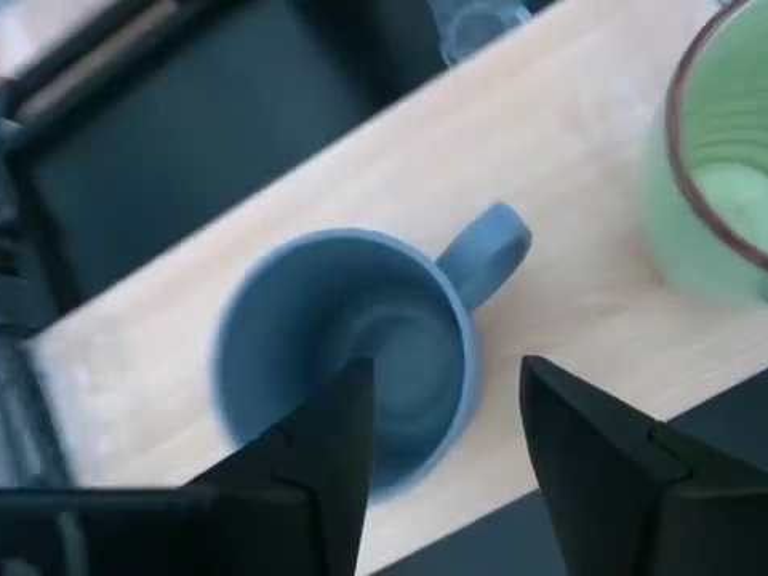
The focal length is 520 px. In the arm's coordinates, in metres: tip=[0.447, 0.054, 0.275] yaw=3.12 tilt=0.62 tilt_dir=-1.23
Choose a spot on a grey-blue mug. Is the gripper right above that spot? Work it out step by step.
Grey-blue mug: at (346, 296)
Going straight down, the gripper lands at: (500, 399)
Error right in the picture ≈ -0.063 m
Error up in the picture ≈ 0.044 m
Picture right, in the arm's axes = (cos(yaw), sin(yaw)) = (cos(3.12), sin(3.12)) = (-1.000, 0.022)
Picture up, in the arm's axes = (-sin(yaw), cos(yaw)) = (-0.022, -1.000)
Move = error right × picture right + error up × picture up = -0.063 × (-1.000, 0.022) + 0.044 × (-0.022, -1.000) = (0.062, -0.045) m
Goal = tip + move = (0.447, 0.054) + (0.062, -0.045) = (0.509, 0.009) m
Length of the move = √(0.062² + (-0.045)²) = 0.077 m
Lined up (within 0.02 m)? 0.077 ≥ 0.02, so no
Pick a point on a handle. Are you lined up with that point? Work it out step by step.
Handle: at (485, 253)
Going straight down, the gripper lands at: (500, 399)
Error right in the picture ≈ 0.004 m
Error up in the picture ≈ 0.042 m
Picture right, in the arm's axes = (cos(yaw), sin(yaw)) = (cos(3.12), sin(3.12)) = (-1.000, 0.022)
Picture up, in the arm's axes = (-sin(yaw), cos(yaw)) = (-0.022, -1.000)
Move = error right × picture right + error up × picture up = 0.004 × (-1.000, 0.022) + 0.042 × (-0.022, -1.000) = (-0.005, -0.042) m
Goal = tip + move = (0.447, 0.054) + (-0.005, -0.042) = (0.442, 0.012) m
Length of the move = √((-0.005)² + (-0.042)²) = 0.042 m
Lined up (within 0.02 m)? 0.042 ≥ 0.02, so no
